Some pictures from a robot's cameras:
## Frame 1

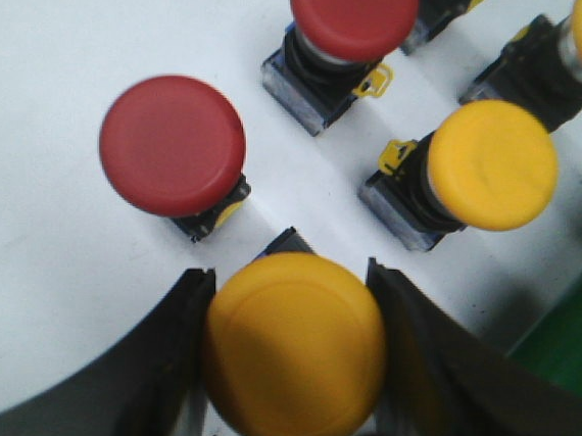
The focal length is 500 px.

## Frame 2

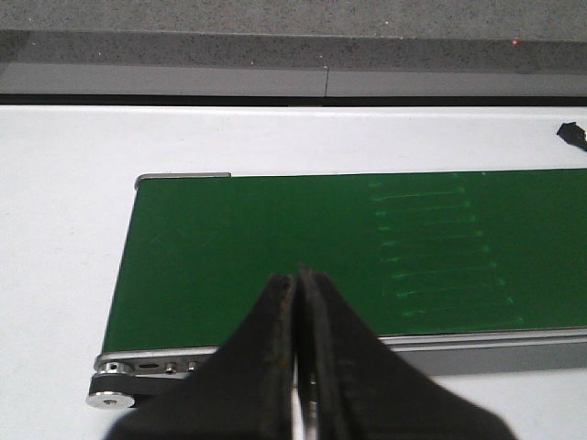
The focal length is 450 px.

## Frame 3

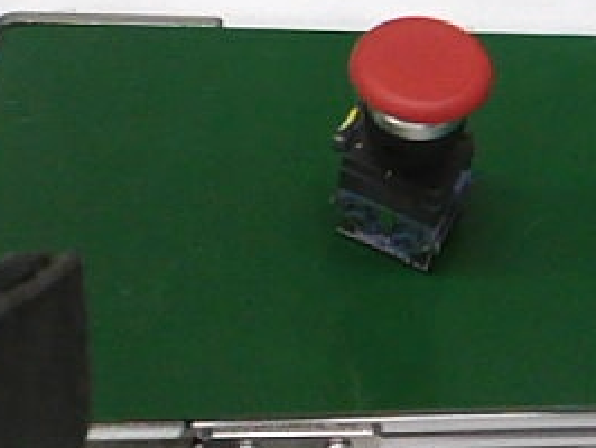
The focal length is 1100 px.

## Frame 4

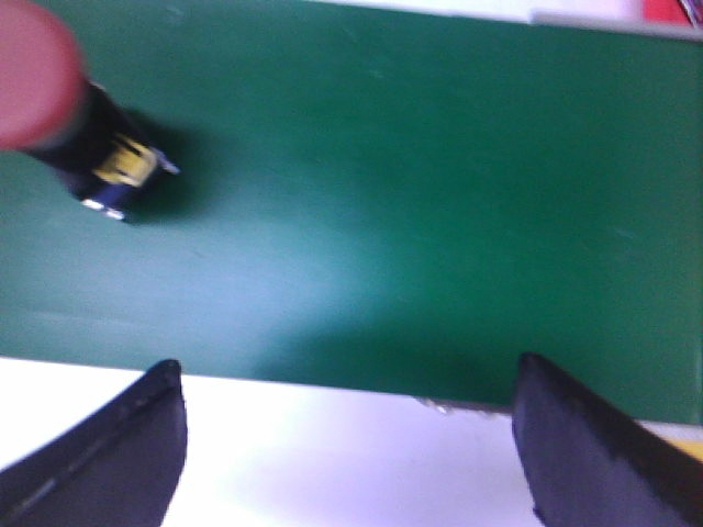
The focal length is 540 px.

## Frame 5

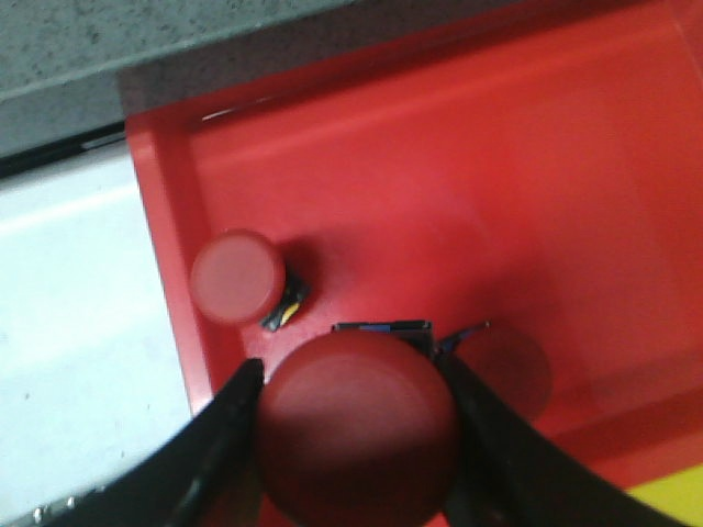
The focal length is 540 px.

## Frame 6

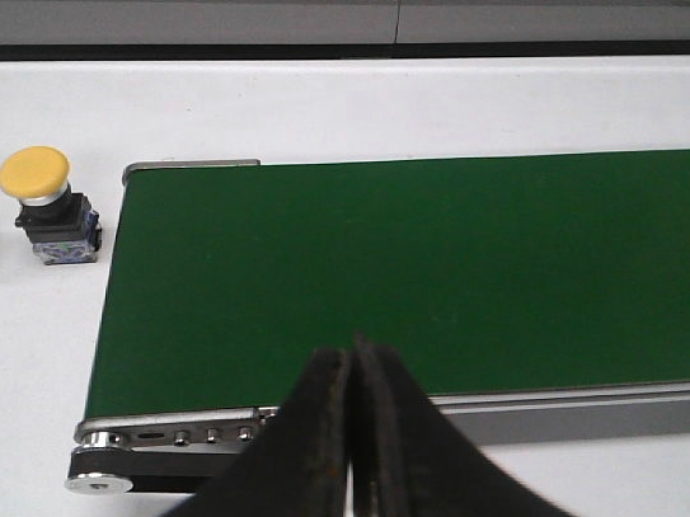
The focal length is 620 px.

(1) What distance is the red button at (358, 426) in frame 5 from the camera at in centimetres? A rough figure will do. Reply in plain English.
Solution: The camera is 8 cm from the red button at (358, 426) in frame 5.
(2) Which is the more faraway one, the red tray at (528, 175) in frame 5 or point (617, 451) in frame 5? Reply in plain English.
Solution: The red tray at (528, 175) in frame 5 sits farther back.
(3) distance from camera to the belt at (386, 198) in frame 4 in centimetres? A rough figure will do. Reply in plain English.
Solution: Looks like 21 cm.
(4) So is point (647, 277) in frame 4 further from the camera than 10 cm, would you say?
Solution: Yes.
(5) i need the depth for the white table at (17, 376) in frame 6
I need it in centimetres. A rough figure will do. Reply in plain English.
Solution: Looks like 36 cm.
